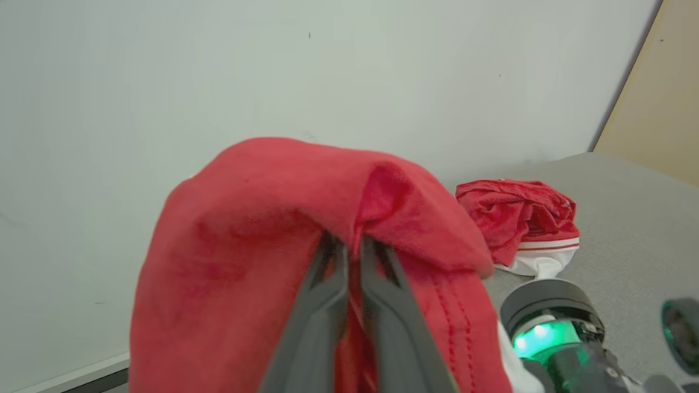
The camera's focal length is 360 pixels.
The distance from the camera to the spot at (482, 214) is 50 cm.
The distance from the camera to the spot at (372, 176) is 9 cm.
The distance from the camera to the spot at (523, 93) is 102 cm.
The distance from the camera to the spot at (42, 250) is 46 cm.
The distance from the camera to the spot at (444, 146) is 91 cm.
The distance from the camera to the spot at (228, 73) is 51 cm.
